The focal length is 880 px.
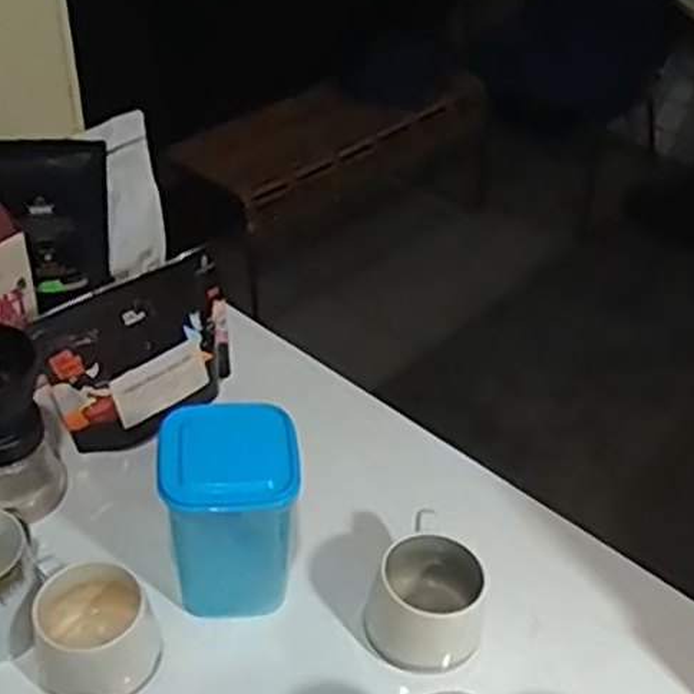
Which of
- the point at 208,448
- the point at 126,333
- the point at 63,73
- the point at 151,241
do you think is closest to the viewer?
the point at 208,448

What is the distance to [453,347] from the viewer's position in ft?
7.284

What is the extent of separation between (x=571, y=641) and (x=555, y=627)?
1.7 cm

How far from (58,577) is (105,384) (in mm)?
205

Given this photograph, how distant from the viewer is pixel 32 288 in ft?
2.768

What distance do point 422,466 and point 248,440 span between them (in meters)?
0.231

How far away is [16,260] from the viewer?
0.805 metres

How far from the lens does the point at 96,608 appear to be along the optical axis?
66.2cm

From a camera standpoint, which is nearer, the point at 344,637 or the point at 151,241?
the point at 344,637

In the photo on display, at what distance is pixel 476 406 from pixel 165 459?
1628mm

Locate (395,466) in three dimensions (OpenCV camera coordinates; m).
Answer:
(0.043, 0.113, 0.798)

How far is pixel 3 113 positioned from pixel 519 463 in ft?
5.180

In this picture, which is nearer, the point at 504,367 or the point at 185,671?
the point at 185,671

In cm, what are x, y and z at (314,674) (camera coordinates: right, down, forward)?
(-2.5, 25.8, 66.0)

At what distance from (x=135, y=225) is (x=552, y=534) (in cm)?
54.3

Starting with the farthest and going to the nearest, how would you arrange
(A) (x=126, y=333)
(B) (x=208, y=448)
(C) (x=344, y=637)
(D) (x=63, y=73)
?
(D) (x=63, y=73) > (A) (x=126, y=333) > (C) (x=344, y=637) > (B) (x=208, y=448)

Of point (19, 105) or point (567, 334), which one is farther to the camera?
point (567, 334)

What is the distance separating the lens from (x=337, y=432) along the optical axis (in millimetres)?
797

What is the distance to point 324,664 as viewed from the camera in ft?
2.184

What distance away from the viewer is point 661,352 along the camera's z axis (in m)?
2.495

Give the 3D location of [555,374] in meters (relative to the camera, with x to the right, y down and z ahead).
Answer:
(0.502, 0.081, 2.159)

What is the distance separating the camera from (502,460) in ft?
7.043

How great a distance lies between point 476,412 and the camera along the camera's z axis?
2.163 metres
